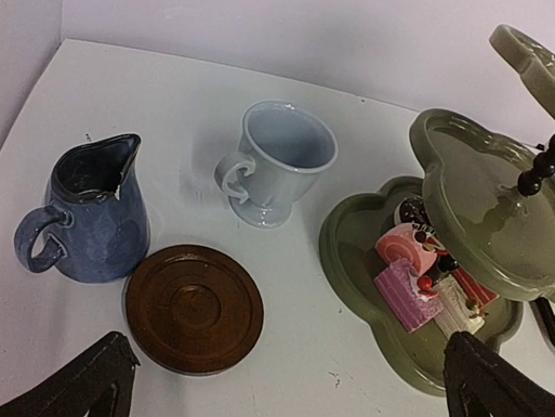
In the camera's image, would moving the pale mug at <288, 146> straight to the left head it toward the dark blue mug at <91, 222>?
A: yes B: no
Answer: A
If I put my fingers on the right side of the dark blue mug at <91, 222>, from the camera's view, are they between the dark blue mug at <91, 222> and the pale mug at <288, 146>?
A: yes B: no
Answer: A
Towing the pale mug at <288, 146> and the dark blue mug at <91, 222> away from the lens together, is the dark blue mug at <91, 222> the trailing one?
A: yes B: no
Answer: A
